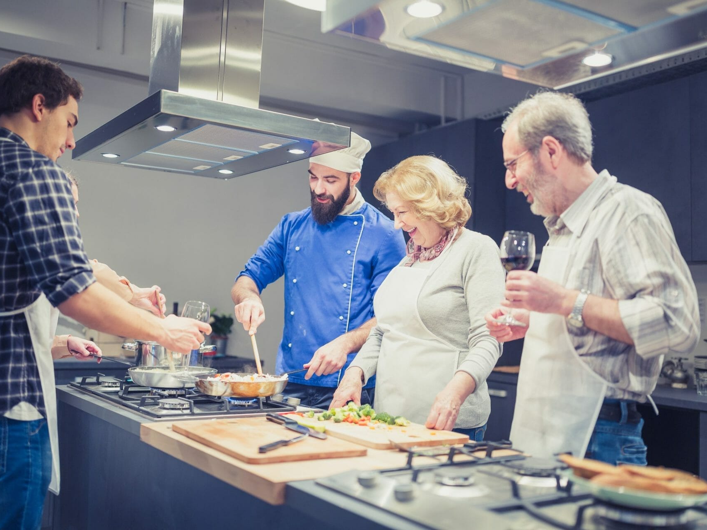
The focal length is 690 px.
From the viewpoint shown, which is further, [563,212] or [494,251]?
[494,251]

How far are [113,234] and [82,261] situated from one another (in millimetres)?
3120

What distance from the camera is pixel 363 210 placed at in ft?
8.47

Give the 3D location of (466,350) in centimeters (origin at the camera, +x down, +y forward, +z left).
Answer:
(24, 193, -32)

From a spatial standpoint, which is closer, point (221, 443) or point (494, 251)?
point (221, 443)

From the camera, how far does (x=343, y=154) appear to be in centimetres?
252

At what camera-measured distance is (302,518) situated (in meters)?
1.24

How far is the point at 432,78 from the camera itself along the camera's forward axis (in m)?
5.18

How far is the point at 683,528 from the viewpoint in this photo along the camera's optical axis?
2.97ft

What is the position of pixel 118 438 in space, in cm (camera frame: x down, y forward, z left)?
(50, 197, 68)

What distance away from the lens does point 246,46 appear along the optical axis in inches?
81.0

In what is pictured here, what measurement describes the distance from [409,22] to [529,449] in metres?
0.97

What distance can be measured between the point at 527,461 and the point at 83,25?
3616mm

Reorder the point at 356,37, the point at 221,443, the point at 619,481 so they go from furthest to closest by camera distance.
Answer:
the point at 356,37
the point at 221,443
the point at 619,481

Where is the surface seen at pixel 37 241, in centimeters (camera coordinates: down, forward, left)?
(-5, 134, 62)

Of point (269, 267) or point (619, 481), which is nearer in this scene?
point (619, 481)

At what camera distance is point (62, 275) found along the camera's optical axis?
1340 mm

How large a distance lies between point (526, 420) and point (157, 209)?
11.5 feet

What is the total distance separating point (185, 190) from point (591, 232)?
3.63 meters

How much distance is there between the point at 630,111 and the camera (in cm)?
358

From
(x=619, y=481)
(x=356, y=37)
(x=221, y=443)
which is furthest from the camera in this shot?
(x=356, y=37)

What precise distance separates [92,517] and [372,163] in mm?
3457

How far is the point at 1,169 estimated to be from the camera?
1.37 m
